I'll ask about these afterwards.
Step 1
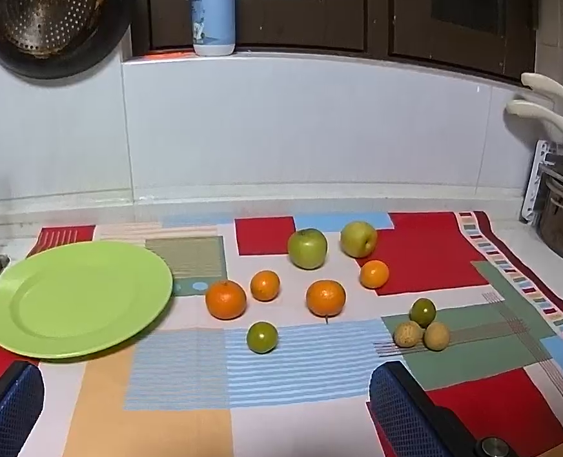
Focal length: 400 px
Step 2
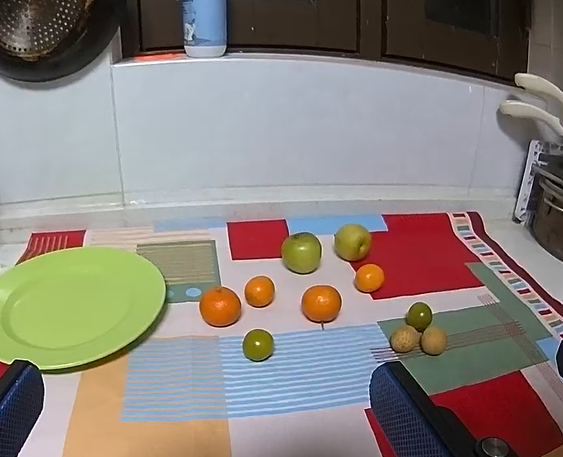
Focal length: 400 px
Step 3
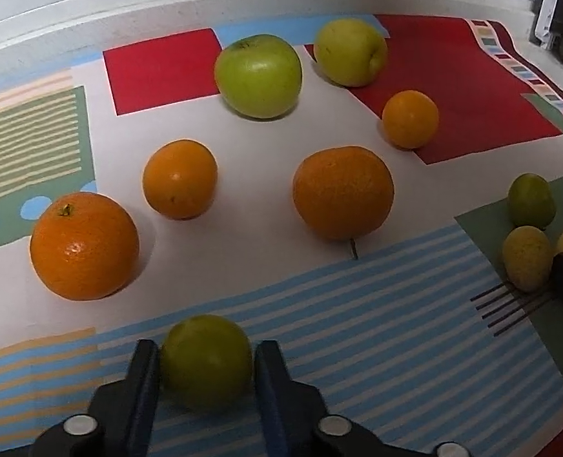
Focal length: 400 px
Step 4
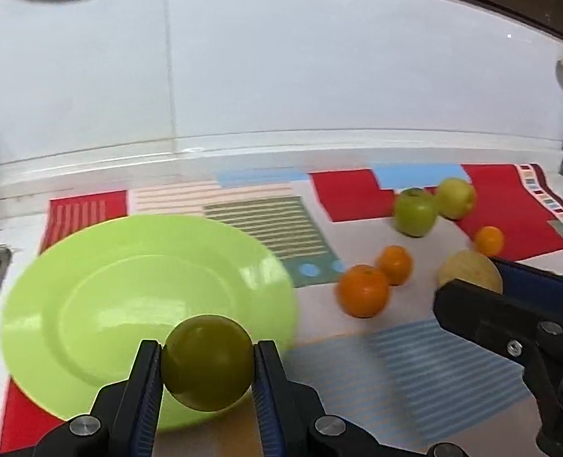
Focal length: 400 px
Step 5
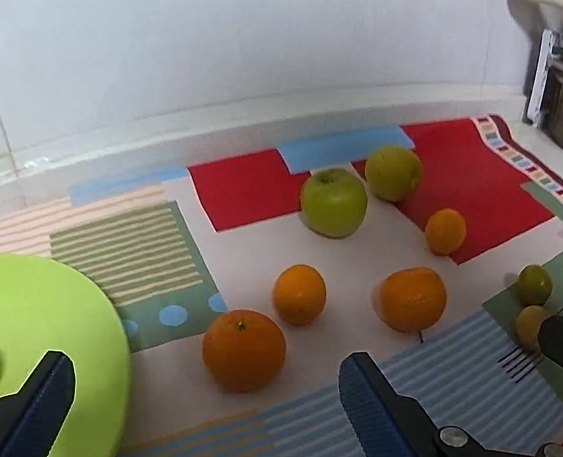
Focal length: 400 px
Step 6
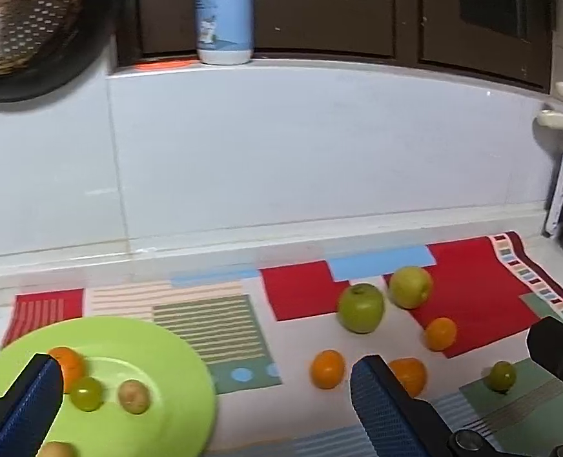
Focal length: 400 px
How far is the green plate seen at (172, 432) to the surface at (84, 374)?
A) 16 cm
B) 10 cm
B)
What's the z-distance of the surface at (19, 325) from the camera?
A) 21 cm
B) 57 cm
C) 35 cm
C)
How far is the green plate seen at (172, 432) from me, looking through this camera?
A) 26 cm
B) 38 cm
A)
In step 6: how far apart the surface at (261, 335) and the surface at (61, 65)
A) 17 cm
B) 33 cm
B)
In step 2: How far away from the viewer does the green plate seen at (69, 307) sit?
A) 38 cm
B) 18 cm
A)
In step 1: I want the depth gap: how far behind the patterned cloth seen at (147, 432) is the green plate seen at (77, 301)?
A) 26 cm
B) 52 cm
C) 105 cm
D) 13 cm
D)
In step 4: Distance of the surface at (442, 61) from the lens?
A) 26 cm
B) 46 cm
B)
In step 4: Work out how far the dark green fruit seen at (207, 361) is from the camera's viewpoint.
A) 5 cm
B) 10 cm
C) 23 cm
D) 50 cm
B)
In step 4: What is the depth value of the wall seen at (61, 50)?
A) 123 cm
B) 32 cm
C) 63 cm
B)
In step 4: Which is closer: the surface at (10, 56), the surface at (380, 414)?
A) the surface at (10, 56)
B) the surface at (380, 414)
B)
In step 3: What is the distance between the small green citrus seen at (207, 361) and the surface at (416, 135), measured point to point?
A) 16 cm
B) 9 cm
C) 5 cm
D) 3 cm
A)
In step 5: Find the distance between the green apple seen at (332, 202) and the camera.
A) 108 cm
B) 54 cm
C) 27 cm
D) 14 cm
C)
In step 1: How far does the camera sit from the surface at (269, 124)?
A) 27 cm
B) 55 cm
B)
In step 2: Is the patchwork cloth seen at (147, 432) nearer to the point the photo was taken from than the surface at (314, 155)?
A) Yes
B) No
A)
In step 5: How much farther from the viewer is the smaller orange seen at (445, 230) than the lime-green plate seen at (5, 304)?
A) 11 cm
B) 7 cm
B)
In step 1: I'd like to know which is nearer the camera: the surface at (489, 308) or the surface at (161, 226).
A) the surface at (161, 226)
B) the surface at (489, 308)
B)
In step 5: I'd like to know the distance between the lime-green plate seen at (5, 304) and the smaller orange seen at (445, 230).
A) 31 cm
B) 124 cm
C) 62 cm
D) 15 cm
A)
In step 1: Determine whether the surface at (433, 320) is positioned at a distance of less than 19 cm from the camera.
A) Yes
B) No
B)
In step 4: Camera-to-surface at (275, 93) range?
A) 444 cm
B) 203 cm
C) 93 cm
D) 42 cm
D)
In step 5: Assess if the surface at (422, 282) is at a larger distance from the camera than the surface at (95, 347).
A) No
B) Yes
B)
